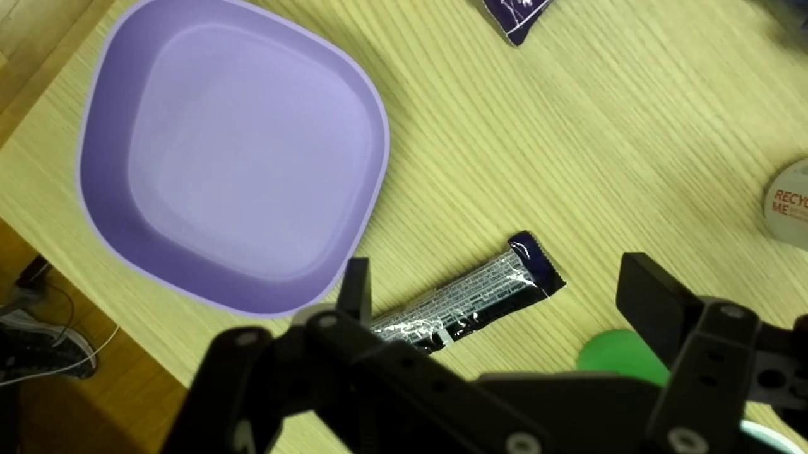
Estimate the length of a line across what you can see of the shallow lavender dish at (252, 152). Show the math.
True size ~ 18.4 cm
Opposite edges: (86, 99), (373, 208)
Size in the image = sqrt((373 - 86)**2 + (208 - 99)**2) = 307 px
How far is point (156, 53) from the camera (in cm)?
29.4
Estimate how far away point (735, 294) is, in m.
0.303
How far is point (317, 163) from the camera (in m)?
0.305
